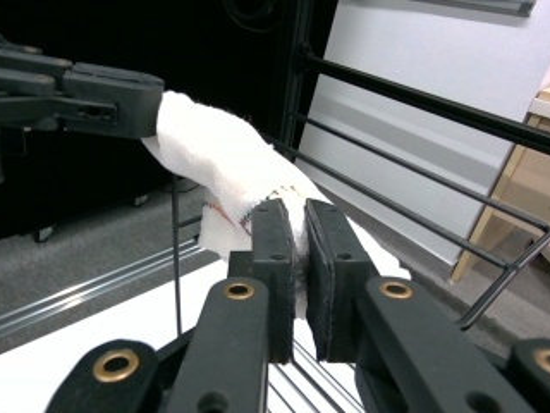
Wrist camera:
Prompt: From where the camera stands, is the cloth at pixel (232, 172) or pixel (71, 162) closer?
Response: the cloth at pixel (232, 172)

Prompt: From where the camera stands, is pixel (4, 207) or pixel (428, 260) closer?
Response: pixel (4, 207)

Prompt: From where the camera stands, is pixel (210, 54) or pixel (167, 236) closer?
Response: pixel (210, 54)

